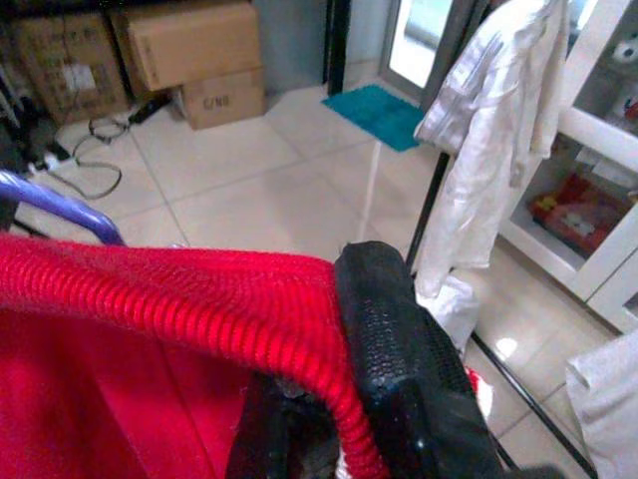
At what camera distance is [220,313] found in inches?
2.40

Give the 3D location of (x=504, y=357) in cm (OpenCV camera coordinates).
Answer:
(48.6, 32.7, 105.1)

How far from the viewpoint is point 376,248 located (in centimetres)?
7.8

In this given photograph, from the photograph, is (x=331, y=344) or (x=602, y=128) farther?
(x=602, y=128)

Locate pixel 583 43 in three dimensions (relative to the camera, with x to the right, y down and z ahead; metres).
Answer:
(0.559, -0.401, 0.851)

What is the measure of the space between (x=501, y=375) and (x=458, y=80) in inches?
31.32

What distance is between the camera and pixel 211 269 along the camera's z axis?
0.076m

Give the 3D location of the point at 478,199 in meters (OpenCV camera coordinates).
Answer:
(0.240, -0.051, 0.606)

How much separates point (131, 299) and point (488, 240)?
2.469ft

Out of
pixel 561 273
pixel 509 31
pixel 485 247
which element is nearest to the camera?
pixel 509 31

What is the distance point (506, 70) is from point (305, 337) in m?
0.559

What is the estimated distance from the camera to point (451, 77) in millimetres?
548

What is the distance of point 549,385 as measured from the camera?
100.5 cm

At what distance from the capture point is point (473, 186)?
566 mm

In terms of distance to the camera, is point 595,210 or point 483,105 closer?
point 483,105

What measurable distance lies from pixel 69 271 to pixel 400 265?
5.7 cm

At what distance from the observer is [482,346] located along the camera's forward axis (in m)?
1.059

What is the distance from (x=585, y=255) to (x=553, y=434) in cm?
42.9

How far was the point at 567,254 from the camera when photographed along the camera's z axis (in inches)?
40.41

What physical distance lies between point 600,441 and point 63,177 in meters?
1.697

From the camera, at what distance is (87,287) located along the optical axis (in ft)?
0.208

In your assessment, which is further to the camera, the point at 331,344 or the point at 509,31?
the point at 509,31

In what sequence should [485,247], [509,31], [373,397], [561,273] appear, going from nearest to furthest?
1. [373,397]
2. [509,31]
3. [485,247]
4. [561,273]
